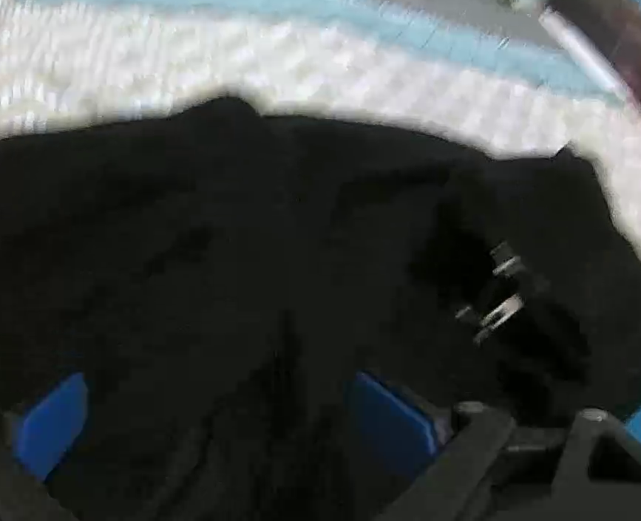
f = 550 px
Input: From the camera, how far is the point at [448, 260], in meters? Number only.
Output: 0.266
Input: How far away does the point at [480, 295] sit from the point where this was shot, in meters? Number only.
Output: 0.261
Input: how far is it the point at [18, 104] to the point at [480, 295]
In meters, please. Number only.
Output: 0.260
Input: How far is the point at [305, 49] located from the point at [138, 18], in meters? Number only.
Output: 0.126
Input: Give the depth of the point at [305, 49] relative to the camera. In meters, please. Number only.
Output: 0.390
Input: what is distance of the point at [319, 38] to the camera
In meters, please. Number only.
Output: 0.405
